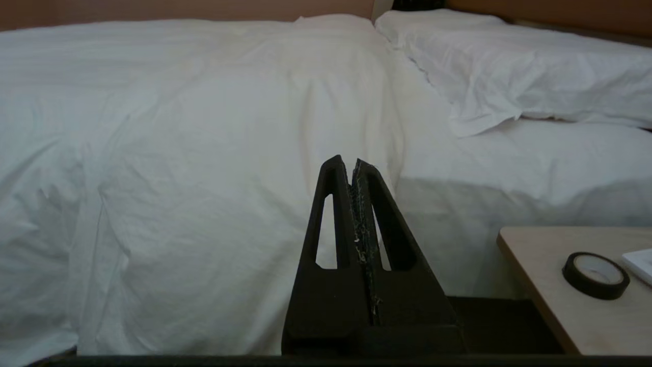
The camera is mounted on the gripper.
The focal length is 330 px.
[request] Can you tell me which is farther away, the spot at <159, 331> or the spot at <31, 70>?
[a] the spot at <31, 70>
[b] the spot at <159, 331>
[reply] a
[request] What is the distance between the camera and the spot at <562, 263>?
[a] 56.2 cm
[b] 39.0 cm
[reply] b
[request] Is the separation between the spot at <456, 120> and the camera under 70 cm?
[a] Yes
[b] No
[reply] a
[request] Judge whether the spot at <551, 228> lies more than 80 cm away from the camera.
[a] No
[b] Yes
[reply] a
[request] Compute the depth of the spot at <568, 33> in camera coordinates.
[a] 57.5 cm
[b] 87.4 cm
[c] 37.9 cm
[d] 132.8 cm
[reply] b
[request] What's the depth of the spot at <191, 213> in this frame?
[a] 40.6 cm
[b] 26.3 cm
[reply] a
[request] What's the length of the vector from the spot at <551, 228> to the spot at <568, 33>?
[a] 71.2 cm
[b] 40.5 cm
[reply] a
